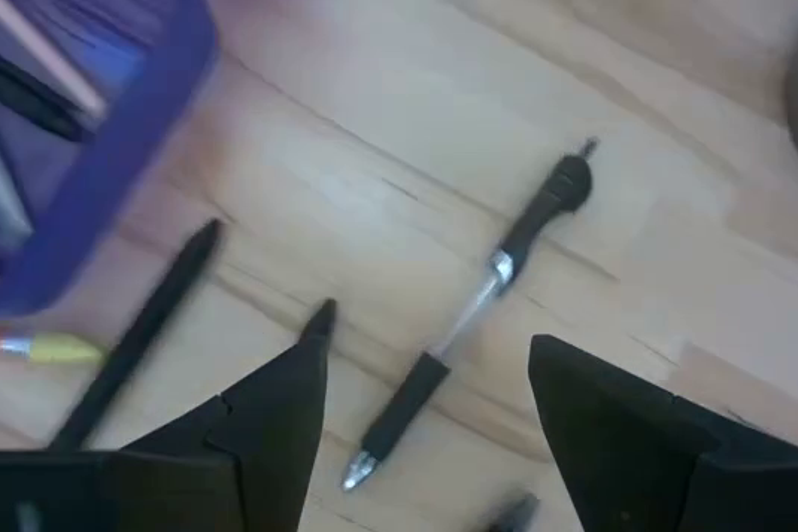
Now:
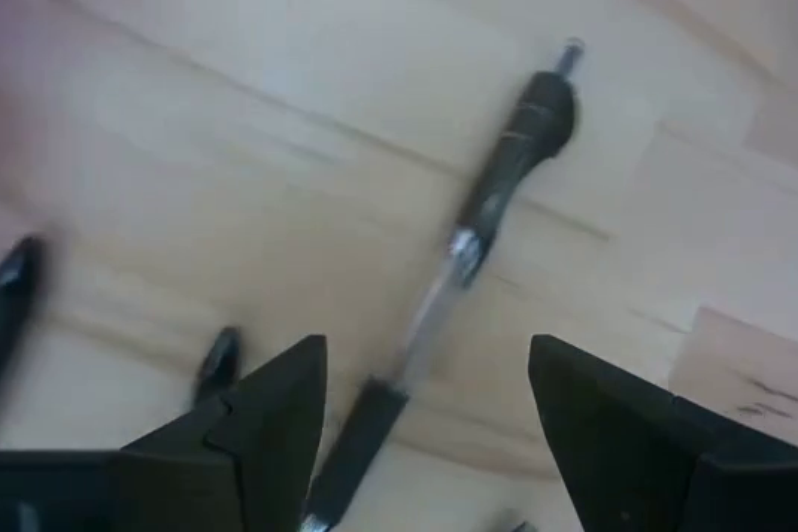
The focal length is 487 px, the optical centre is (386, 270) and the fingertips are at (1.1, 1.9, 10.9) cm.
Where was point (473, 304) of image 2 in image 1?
[506, 311]
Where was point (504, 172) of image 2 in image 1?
[536, 217]
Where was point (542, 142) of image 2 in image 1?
[564, 202]
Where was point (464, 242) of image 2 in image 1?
[503, 264]
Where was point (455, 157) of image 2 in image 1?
[502, 205]
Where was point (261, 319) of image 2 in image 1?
[353, 299]
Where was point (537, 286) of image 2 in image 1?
[556, 307]
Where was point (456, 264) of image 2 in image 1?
[497, 280]
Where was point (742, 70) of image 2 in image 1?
[721, 173]
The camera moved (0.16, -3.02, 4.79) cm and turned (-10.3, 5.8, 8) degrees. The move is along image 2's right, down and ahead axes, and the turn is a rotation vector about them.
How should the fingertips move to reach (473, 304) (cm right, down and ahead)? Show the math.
In image 1: (506, 311)
Lens distortion: small
Without the rotation = (506, 311) rotated by (10.3, -5.8, -8) degrees = (454, 210)
Parallax in y = 210 - 304 = -94 px
Pixels from centre = 210 - 270 = -60 px
Depth = (focal length · move down - pixels from centre · move ahead) / parallax = (487 · (-3.02) - (-60) · 4.79) / (-94) = (-1470.74 - (-287.4)) / (-94) = -1183.34 / (-94) = 12.6 cm
Right of the camera = (x - centre x) · depth / focal length = (473 - 386) · 12.6 / 487 = 2.3 cm
Down from the camera = (y - centre y) · depth / focal length = (304 - 270) · 12.6 / 487 = 0.9 cm
From the fingertips = (right, down, depth) - fingertips = (2.3, 0.9, 12.6) - (1.1, 1.9, 10.9) = (1.2, -1.0, 1.7) cm
Between the fingers? no
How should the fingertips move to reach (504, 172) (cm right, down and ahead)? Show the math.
In image 1: (536, 217)
Lens distortion: small
Without the rotation = (536, 217) rotated by (10.3, -5.8, -8) degrees = (473, 111)
Parallax in y = 111 - 172 = -61 px
Pixels from centre = 111 - 270 = -159 px
Depth = (focal length · move down - pixels from centre · move ahead) / parallax = (487 · (-3.02) - (-159) · 4.79) / (-61) = (-1470.74 - (-761.61)) / (-61) = -709.13 / (-61) = 11.6 cm
Right of the camera = (x - centre x) · depth / focal length = (504 - 386) · 11.6 / 487 = 2.8 cm
Down from the camera = (y - centre y) · depth / focal length = (172 - 270) · 11.6 / 487 = -2.3 cm
From the fingertips = (right, down, depth) - fingertips = (2.8, -2.3, 11.6) - (1.1, 1.9, 10.9) = (1.7, -4.2, 0.7) cm
Between the fingers? no
